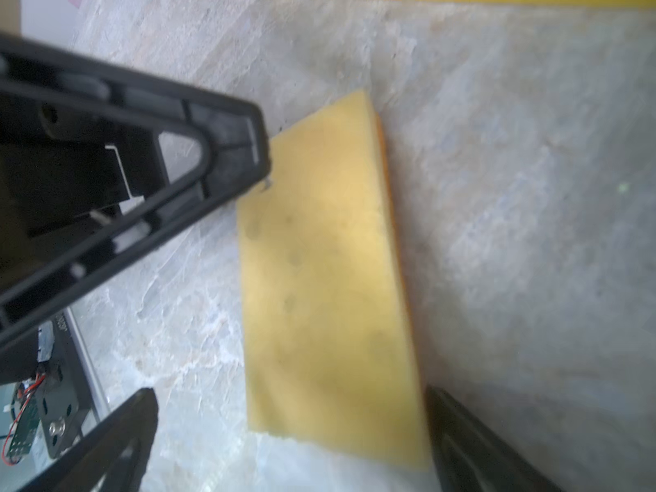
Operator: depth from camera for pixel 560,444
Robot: It's about 9.1 centimeters away.
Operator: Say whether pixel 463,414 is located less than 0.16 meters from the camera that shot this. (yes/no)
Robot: Yes
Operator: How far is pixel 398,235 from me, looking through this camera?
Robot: 11.6 centimeters, roughly.
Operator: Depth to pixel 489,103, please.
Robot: About 10.8 centimeters.
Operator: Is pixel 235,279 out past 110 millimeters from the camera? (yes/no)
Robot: Yes
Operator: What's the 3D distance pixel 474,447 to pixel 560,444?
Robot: Straight line: 2.9 centimeters.
